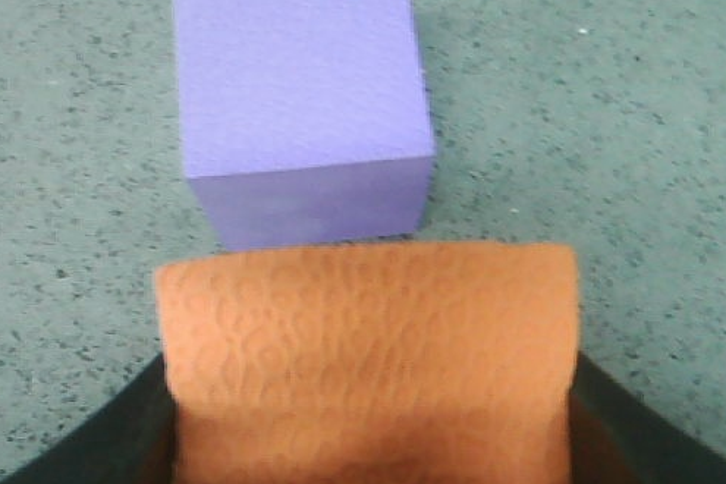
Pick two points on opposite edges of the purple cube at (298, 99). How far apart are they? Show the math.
True span ≈ 5.9 cm
Edge pixels: (180, 108), (424, 90)
Span in the image = √((424 − 180)² + (108 − 90)²) = 245 px
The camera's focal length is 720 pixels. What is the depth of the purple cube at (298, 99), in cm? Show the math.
Distance from the camera = focal length × true span ÷ span in the image = 720 × 5.9 ÷ 245 = 17.3 cm
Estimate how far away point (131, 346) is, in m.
0.213
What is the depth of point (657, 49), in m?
0.251
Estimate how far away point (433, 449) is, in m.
0.094
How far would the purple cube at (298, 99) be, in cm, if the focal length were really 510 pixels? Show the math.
Distance from the camera = focal length × true span ÷ span in the image = 510 × 5.9 ÷ 245 = 12.3 cm
